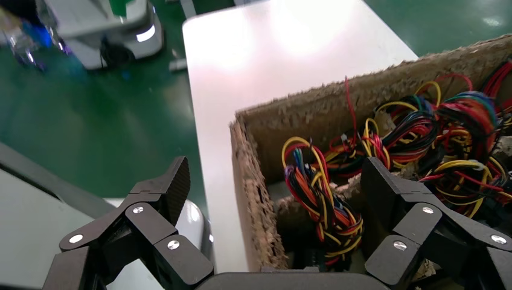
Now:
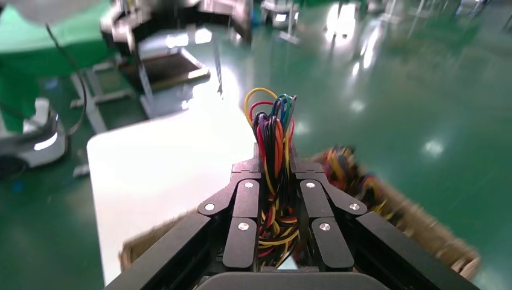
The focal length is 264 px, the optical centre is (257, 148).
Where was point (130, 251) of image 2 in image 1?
[244, 124]
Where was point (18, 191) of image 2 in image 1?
[126, 80]
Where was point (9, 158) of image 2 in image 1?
[119, 47]
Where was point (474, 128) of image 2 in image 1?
out of view
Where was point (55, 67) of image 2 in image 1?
out of view
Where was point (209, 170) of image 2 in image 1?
[317, 63]
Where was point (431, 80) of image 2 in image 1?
out of view
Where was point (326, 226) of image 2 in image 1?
on the gripper
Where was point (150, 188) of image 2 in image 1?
[247, 78]
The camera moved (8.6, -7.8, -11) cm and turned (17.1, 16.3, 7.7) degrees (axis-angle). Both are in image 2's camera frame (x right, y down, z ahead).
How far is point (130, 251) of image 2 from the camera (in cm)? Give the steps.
Same point in image 1: (244, 124)
Lens distortion: small
With the camera's turn undone = (244, 124) rotated by (-17.1, -16.3, -7.7) degrees = (166, 212)
Disparity in y = 212 − 251 = -39 px
Pixels from centre = 212 − 148 = 64 px
Depth = (focal length × move down − pixels from centre × move ahead) / disparity = (264 × (-7.8) − 64 × (-11)) / (-39) = (-2059.2 − (-704)) / (-39) = -1355.2 / (-39) = 34.7 cm
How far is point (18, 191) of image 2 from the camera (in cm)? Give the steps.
Same point in image 1: (126, 80)
Lens distortion: small
With the camera's turn undone = (126, 80) rotated by (-17.1, -16.3, -7.7) degrees = (14, 182)
Disparity in y = 182 − 191 = -9 px, too small to triangulate
Depth ≈ 167.2 cm
